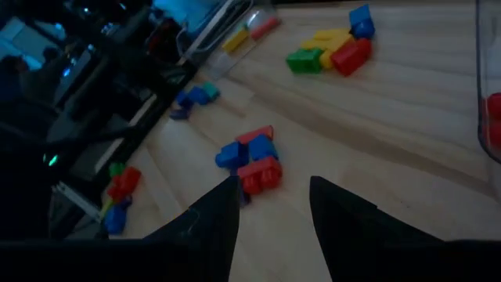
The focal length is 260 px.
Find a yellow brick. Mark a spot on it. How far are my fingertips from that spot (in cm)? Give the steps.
Where the fingertips would meet: pixel (277, 186), depth: about 10.9 cm
Yellow brick: pixel (239, 37), depth: about 68.0 cm
Ahead = object depth - fingertip depth = 68.0 - 10.9 = 57.1 cm
Right of the fingertips: about -4.7 cm
Down from the fingertips: about -29.9 cm
Distance = sqrt(ahead^2 + right^2 + down^2) = sqrt(57.1^2 + (-4.7)^2 + (-29.9)^2) = 64.6 cm
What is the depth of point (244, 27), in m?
0.70
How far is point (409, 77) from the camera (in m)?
0.35
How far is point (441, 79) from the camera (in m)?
0.32
